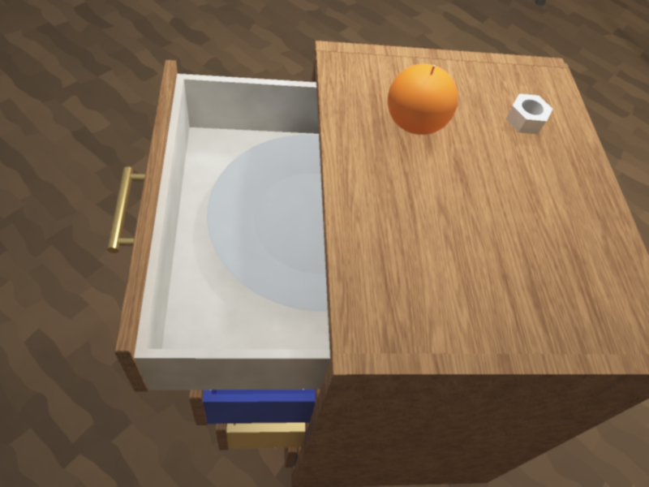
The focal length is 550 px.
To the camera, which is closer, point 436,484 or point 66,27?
point 436,484

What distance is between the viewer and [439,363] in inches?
17.37

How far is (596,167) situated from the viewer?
585 millimetres

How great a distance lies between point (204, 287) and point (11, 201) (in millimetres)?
673

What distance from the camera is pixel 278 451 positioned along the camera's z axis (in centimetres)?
85.8

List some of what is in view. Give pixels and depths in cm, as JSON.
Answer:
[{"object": "nut", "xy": [531, 108], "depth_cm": 61.0}]

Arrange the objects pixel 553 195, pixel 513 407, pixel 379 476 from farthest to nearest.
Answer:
pixel 379 476 > pixel 553 195 > pixel 513 407

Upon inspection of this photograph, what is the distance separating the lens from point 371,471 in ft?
2.473

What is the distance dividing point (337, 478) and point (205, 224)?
0.416m

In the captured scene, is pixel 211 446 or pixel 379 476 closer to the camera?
pixel 379 476

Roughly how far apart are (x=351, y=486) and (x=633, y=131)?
1.107 metres

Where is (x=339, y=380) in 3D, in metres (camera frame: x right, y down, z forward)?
(0.012, 0.108, 0.438)

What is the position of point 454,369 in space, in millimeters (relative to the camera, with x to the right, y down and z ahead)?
(103, 100, 440)

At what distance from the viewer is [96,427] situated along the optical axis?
84.7 cm

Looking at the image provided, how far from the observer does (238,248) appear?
0.599m

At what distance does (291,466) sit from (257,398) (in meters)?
0.311

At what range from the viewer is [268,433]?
667 mm

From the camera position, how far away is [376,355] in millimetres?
439
